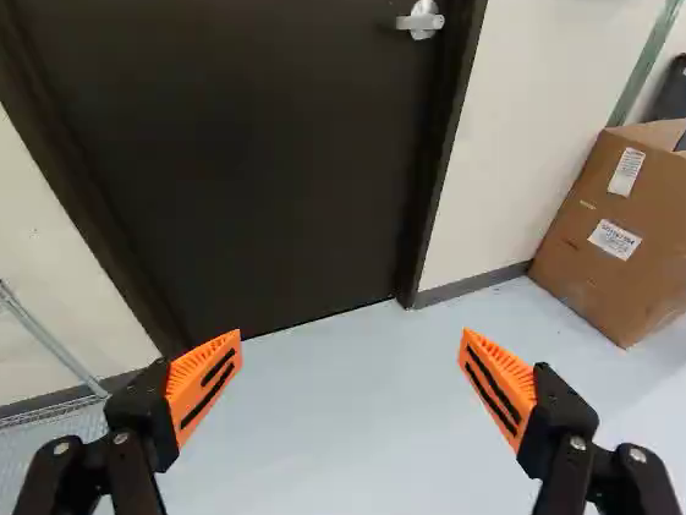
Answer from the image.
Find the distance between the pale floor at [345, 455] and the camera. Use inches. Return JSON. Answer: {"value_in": 33.2}
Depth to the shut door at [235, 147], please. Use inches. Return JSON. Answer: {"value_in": 29.0}
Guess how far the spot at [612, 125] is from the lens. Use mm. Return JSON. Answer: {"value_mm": 1028}
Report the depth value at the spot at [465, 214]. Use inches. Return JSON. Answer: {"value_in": 41.7}
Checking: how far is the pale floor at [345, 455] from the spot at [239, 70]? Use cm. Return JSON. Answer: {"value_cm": 105.4}
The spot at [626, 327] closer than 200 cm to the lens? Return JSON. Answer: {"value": true}
